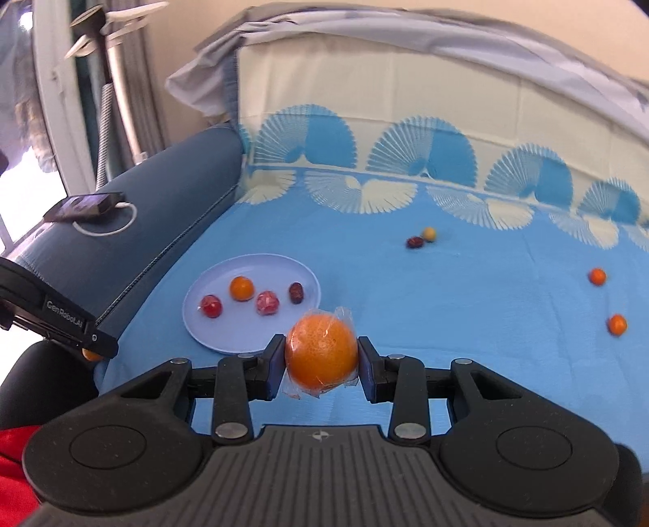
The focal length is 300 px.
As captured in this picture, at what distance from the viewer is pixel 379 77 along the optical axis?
0.607 metres

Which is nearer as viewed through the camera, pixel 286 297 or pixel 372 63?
pixel 286 297

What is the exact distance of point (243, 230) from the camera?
606 mm

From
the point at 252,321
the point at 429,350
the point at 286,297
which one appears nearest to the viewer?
the point at 429,350

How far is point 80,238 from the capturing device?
0.342 m

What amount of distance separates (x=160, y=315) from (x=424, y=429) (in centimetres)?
44.4

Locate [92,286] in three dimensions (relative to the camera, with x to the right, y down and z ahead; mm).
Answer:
(-327, 21, 340)

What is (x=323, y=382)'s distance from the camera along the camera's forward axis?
11.6cm

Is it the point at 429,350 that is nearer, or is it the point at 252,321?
the point at 429,350

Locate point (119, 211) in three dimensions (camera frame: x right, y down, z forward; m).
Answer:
(-0.326, -0.096, 0.399)

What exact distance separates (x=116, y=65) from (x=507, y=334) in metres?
1.139

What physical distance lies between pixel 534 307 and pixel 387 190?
1.417 ft

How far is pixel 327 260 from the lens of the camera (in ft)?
1.718

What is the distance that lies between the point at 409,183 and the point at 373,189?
0.308 feet

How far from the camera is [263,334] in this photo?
39.3 cm

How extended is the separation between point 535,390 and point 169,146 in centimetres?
135.1

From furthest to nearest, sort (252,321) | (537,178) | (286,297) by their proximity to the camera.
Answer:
(537,178)
(286,297)
(252,321)

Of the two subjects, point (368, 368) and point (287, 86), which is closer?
point (368, 368)

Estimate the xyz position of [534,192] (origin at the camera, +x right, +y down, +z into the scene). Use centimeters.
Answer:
(55.3, -20.7, 63.3)

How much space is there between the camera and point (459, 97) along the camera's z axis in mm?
582

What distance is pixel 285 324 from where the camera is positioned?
404 mm

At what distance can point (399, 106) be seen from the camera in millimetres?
632

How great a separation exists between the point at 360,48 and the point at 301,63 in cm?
15.3
